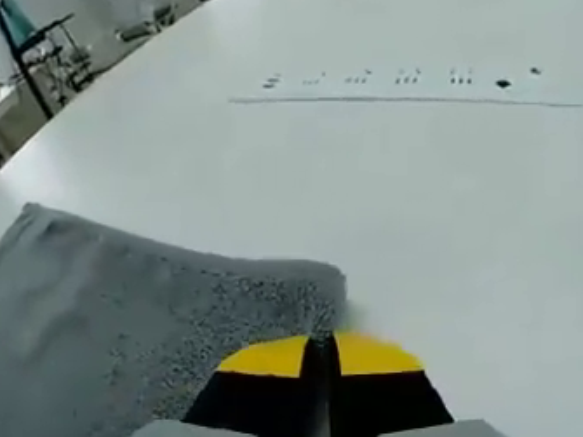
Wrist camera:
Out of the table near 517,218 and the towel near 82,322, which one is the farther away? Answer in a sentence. Of the table near 517,218 and the towel near 82,322, the one sitting further away is the towel.
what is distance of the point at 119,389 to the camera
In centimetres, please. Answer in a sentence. The range from the camera to the point at 119,389 is 15.3 cm.
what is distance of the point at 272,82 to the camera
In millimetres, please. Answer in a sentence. The depth of the point at 272,82 is 330 mm.
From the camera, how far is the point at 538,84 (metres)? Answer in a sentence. The point at 538,84 appears at a camera distance of 0.208 m.
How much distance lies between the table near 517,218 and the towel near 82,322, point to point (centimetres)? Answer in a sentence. A straight line from the table near 517,218 to the towel near 82,322 would be 24.5 cm long.
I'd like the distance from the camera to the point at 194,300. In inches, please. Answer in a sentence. The estimated depth of the point at 194,300 from the camera is 7.0 in.
